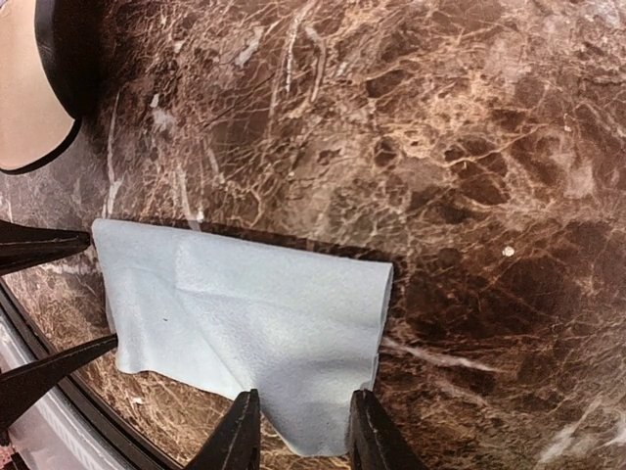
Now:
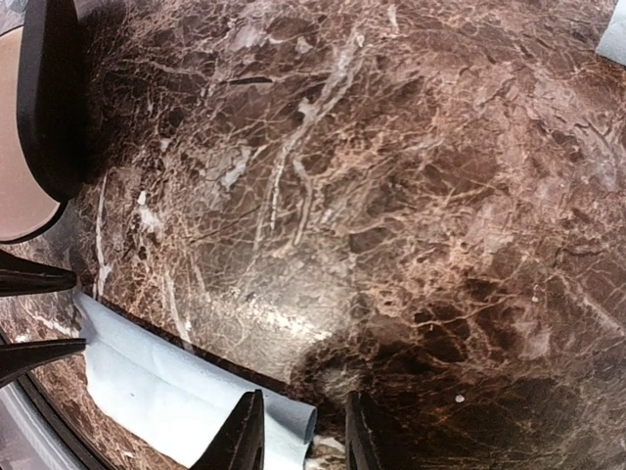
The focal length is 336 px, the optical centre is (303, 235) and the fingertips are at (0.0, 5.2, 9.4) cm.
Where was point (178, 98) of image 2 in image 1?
[191, 5]
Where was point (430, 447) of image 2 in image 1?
[482, 324]
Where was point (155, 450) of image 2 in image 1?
[165, 387]
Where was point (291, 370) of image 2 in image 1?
[315, 242]
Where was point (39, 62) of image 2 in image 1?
out of view
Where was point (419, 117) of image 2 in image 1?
out of view
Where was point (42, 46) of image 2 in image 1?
out of view
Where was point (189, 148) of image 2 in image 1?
[202, 42]
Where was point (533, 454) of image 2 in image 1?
[599, 327]
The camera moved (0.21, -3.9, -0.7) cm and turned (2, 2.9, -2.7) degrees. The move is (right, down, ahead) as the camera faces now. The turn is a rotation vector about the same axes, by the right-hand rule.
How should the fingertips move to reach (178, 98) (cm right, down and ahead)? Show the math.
Same point in image 1: (191, 5)
Lens distortion: too large to triangulate
Depth: about 11.9 cm
Right of the camera: about -5.0 cm
Down from the camera: about -5.4 cm
From the fingertips = (right, down, depth) - fingertips = (-5.0, -5.4, 11.9) - (0.0, 5.2, 9.4) = (-5.0, -10.6, 2.5) cm
Between the fingers? no
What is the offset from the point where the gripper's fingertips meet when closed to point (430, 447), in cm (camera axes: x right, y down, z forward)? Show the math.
Same point in image 1: (482, 324)
Lens distortion: too large to triangulate
Depth: about 8.7 cm
Right of the camera: about 4.0 cm
Down from the camera: about 6.7 cm
From the fingertips = (right, down, depth) - fingertips = (4.0, 6.7, 8.7) - (0.0, 5.2, 9.4) = (4.0, 1.5, -0.7) cm
Between the fingers? maybe
